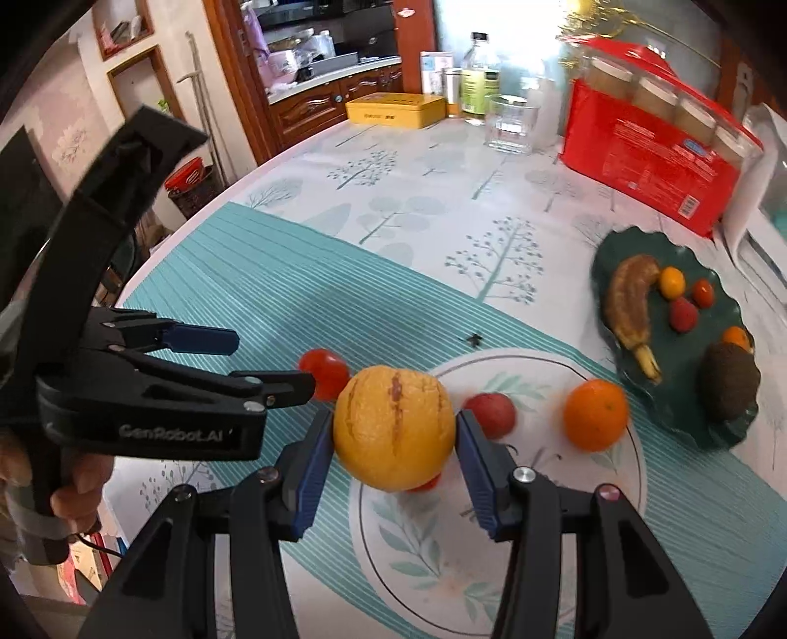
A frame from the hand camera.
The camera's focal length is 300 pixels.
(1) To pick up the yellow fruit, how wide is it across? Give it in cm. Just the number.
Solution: 4
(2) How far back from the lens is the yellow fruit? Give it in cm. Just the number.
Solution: 10
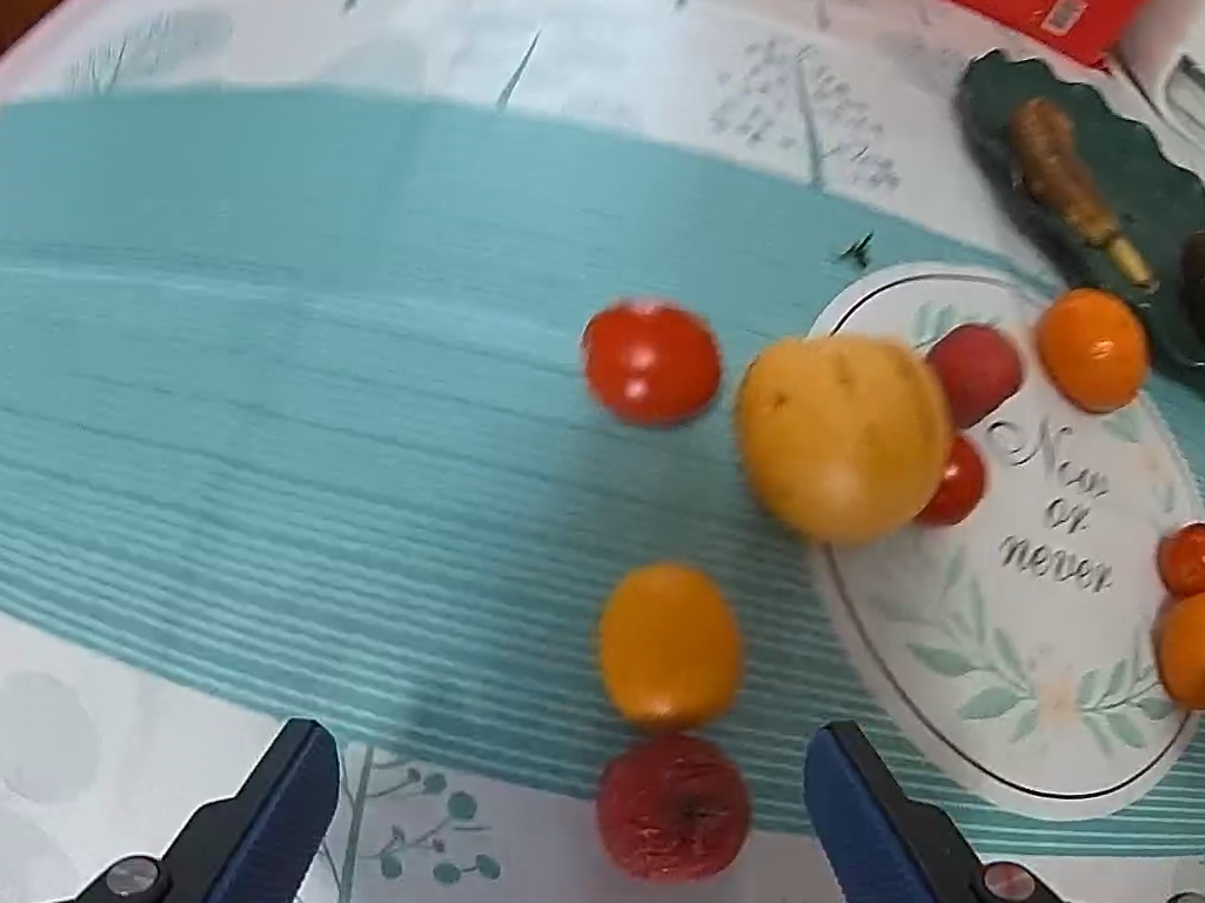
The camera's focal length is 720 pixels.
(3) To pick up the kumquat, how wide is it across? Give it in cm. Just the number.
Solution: 3
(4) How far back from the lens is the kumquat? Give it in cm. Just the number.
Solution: 15
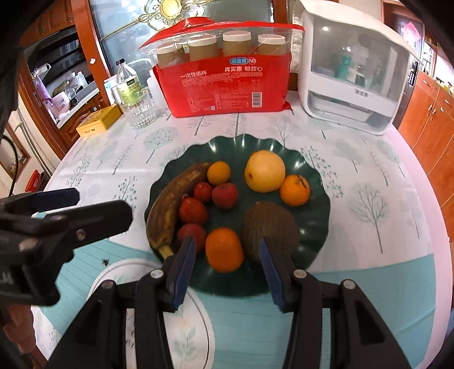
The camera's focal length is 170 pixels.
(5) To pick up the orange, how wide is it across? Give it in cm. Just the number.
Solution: 4
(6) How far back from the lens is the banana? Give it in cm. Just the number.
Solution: 20
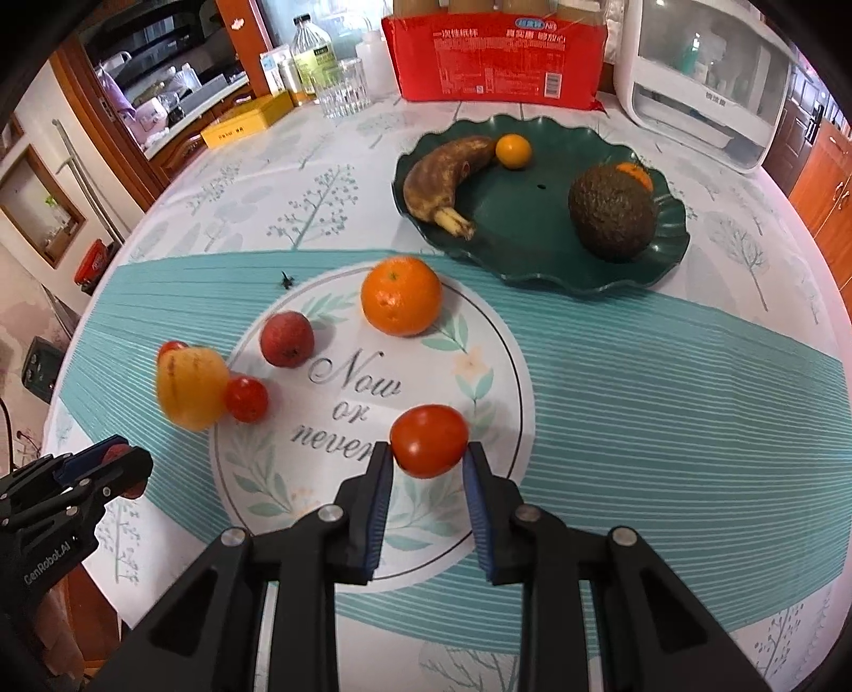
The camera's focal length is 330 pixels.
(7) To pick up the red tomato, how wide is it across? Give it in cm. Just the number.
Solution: 3
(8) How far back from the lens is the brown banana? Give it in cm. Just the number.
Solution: 20
